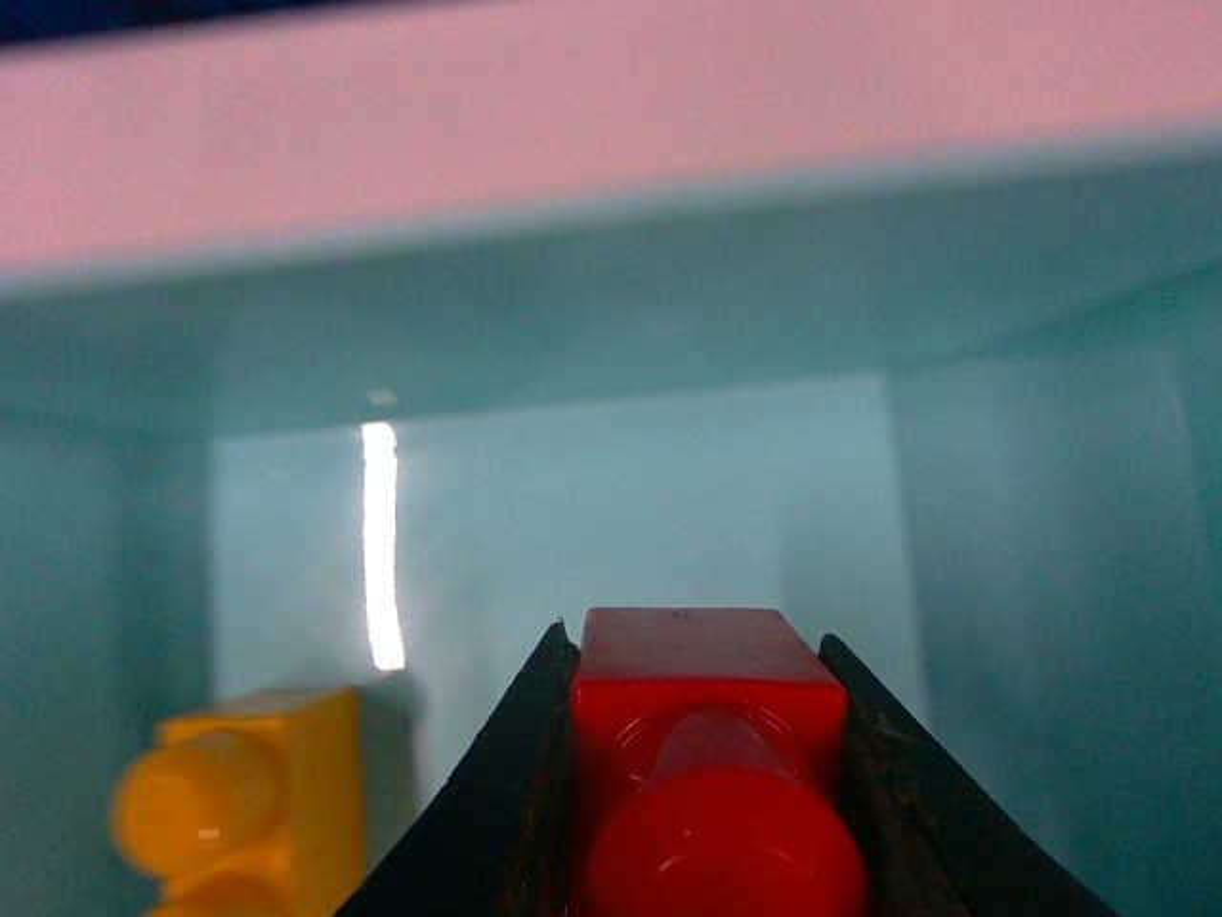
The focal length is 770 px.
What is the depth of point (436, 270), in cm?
10.6
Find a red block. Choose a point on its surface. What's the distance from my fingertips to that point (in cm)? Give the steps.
Where the fingertips would meet: pixel (690, 650), depth ≈ 10.1 cm
Red block: pixel (711, 715), depth ≈ 8.0 cm
Forward = object depth − fingertip depth = 8.0 − 10.1 = -2.1 cm
Right of the fingertips ≈ 0.0 cm
Down from the fingertips ≈ 0.2 cm
Straight-line distance = √(forward² + right² + down²) = √((-2.1)² + 0.0² + 0.2²) = 2.1 cm
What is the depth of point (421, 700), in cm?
21.6
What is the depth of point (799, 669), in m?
0.086
